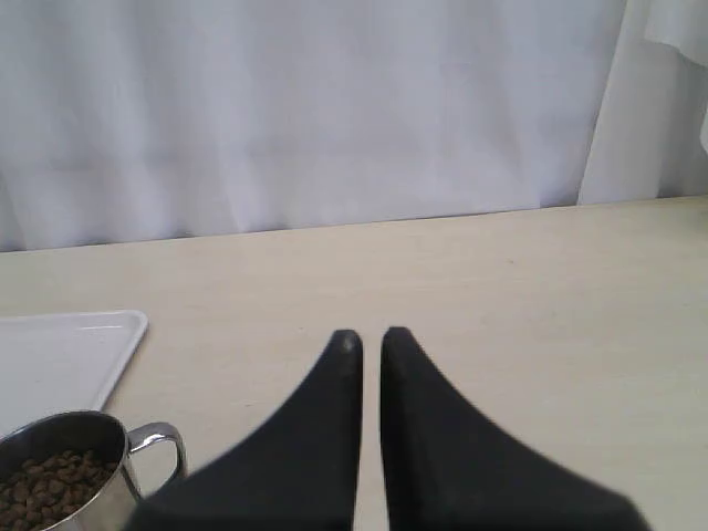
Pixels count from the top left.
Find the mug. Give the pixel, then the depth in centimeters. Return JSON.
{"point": [65, 475], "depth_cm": 30.3}

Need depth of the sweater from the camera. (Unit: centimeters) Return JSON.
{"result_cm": null}

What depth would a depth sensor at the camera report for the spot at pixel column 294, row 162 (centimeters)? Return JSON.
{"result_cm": 69.2}

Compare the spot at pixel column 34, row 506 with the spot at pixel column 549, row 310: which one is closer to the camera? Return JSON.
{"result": "spot at pixel column 34, row 506"}

